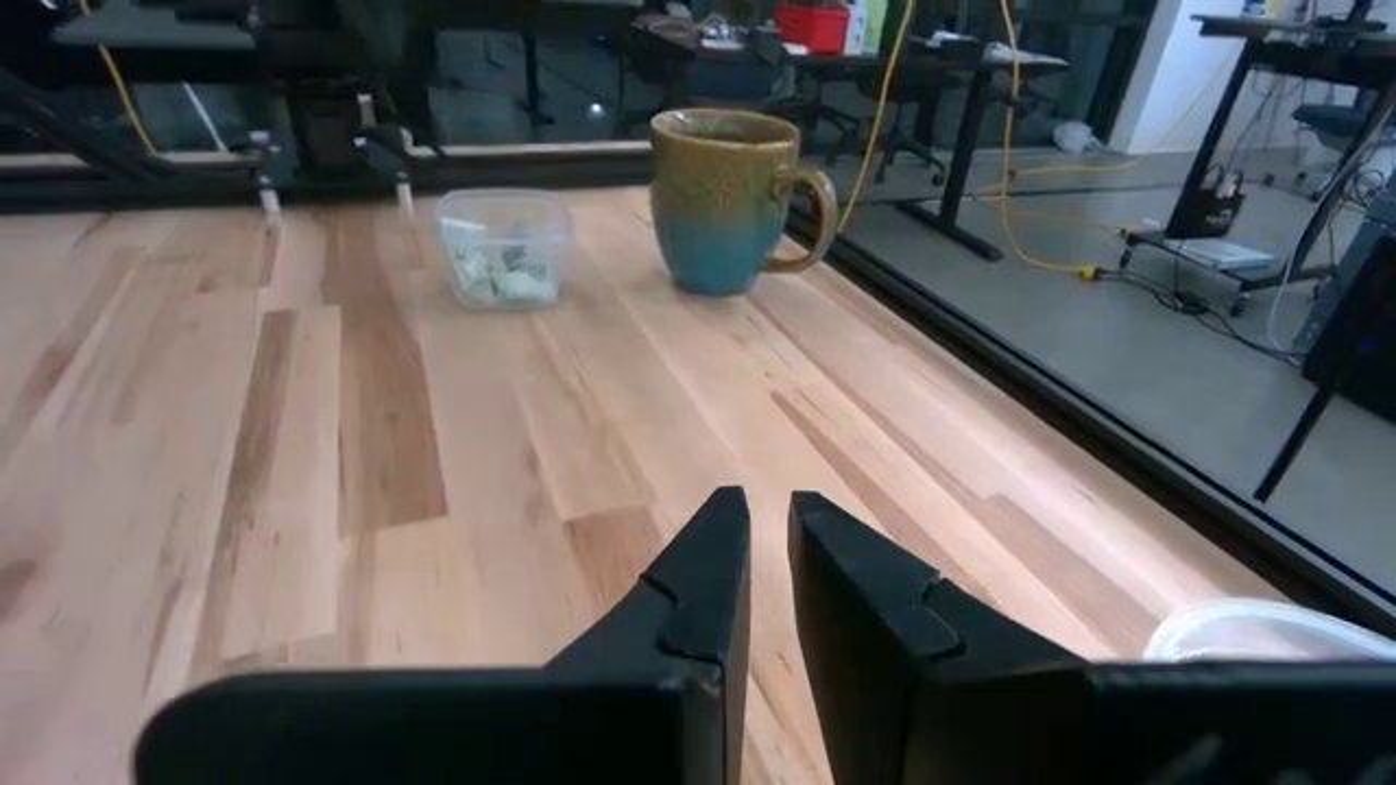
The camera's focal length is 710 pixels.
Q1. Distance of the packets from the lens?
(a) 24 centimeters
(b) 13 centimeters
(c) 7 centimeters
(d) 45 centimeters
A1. (d)

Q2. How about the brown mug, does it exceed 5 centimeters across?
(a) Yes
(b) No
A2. (a)

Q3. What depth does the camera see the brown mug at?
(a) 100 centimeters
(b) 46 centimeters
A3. (b)

